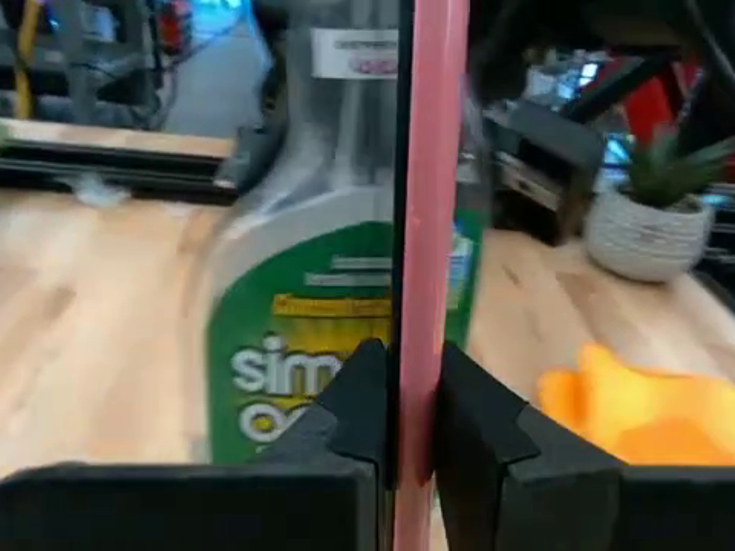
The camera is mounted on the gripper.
depth from camera for the point at (147, 158)
A. 0.053 meters
B. 0.111 meters
C. 0.233 meters
D. 0.490 meters
Answer: D
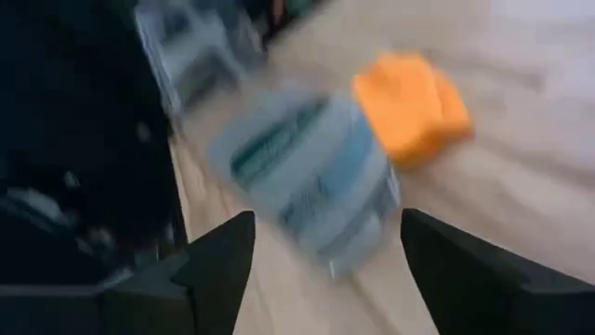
depth from camera for the point at (125, 113)
A. 0.617 meters
B. 0.865 meters
C. 1.214 meters
Answer: A
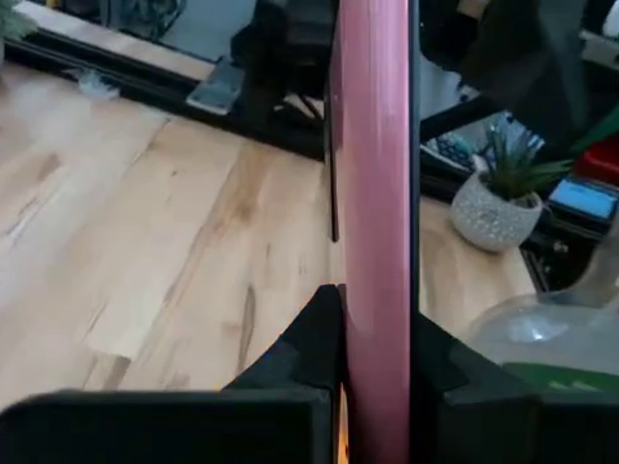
depth from camera for the point at (3, 133)
A. 0.201 meters
B. 0.396 meters
Answer: B
